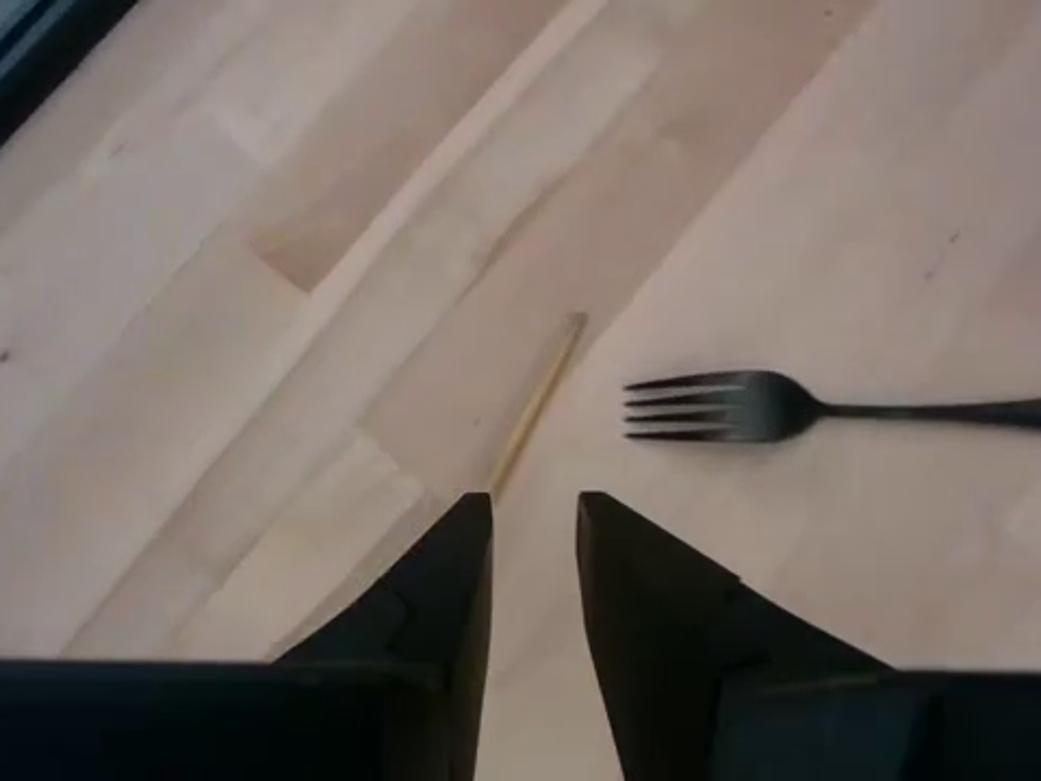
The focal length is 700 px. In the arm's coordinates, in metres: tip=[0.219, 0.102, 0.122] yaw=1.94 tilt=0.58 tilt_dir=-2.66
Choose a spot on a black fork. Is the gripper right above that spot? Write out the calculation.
Black fork: at (851, 406)
Spot straight below the gripper: (527, 541)
Offset right in the image: about 0.111 m
Offset up in the image: about 0.044 m
Image right, in the arm's axes = (cos(yaw), sin(yaw)) = (cos(1.94), sin(1.94)) = (-0.361, 0.933)
Image up, in the arm's axes = (-sin(yaw), cos(yaw)) = (-0.933, -0.361)
Move = offset right * image right + offset up * image up = 0.111 * (-0.361, 0.933) + 0.044 * (-0.933, -0.361) = (-0.081, 0.088) m
Target = tip + move = (0.219, 0.102) + (-0.081, 0.088) = (0.138, 0.190) m
Distance to move = sqrt((-0.081)^2 + 0.088^2) = 0.120 m
Lined up (within 0.02 m)? 0.120 >= 0.02, so no
